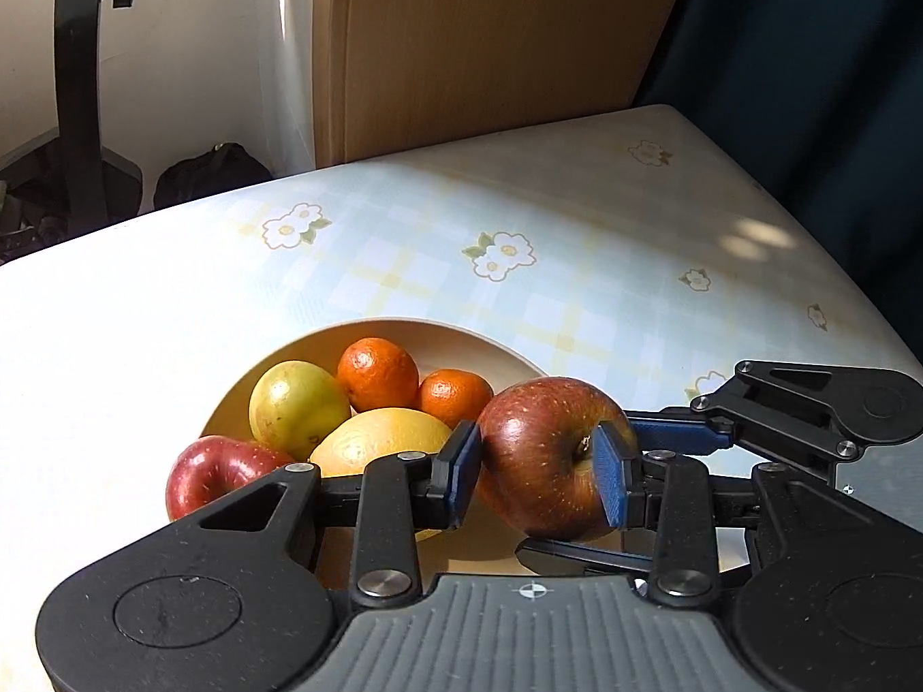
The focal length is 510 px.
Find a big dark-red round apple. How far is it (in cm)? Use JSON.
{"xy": [554, 458], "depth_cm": 15.3}
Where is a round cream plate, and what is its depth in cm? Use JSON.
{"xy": [435, 332], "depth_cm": 25.3}
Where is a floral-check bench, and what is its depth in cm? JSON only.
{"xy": [612, 233], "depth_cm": 36.7}
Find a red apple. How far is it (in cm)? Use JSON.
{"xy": [210, 468], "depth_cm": 15.4}
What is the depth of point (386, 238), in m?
0.318
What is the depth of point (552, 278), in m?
0.328
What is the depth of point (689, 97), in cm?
51.8
